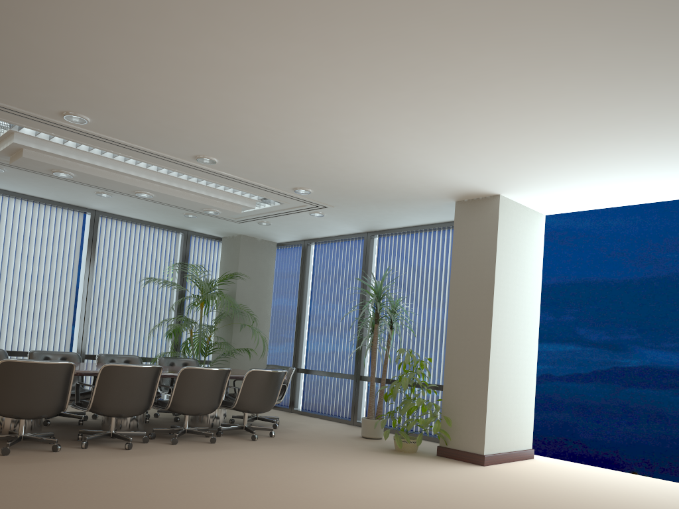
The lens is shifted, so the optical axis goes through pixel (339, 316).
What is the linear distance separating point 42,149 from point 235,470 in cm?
379

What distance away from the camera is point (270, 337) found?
11033 millimetres

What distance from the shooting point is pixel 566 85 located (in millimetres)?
3940

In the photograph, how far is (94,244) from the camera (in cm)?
914

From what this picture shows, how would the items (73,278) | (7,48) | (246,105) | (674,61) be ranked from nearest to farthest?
(674,61) → (7,48) → (246,105) → (73,278)

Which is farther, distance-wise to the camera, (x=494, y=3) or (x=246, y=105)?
(x=246, y=105)

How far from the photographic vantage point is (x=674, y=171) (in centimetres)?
545

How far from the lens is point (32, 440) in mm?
5486

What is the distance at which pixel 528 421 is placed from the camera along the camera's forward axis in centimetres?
714

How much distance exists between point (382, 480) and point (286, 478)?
88 cm

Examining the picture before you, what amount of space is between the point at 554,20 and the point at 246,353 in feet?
26.4

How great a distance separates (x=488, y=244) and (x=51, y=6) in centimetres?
478

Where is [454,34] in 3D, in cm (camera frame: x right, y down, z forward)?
(67, -165, 342)

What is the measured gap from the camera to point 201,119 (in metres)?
5.05

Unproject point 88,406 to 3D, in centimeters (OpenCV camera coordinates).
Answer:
(-247, 88, 575)

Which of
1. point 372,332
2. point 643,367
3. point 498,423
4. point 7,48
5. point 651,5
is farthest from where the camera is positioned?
point 643,367

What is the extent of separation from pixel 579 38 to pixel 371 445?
5.13 metres

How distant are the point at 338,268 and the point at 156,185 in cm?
363

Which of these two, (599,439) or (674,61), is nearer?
(674,61)

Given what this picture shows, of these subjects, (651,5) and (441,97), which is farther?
(441,97)

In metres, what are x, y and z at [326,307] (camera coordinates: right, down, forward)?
(-0.22, -0.16, 9.99)

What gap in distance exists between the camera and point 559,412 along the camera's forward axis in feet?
99.9

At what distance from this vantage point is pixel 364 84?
4150mm
